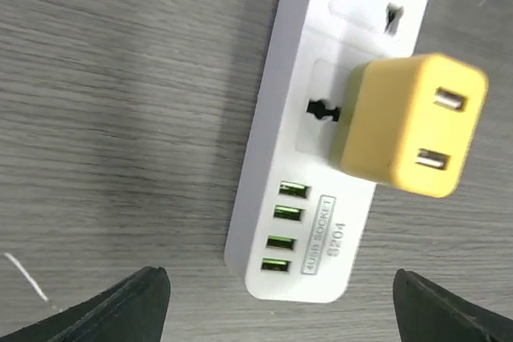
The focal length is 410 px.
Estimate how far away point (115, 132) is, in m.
0.156
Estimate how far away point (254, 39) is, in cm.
16.7
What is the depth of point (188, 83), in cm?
16.1
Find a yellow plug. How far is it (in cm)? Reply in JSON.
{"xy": [409, 124], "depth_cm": 11.9}
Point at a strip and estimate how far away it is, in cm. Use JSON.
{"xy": [309, 187], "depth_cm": 16.2}
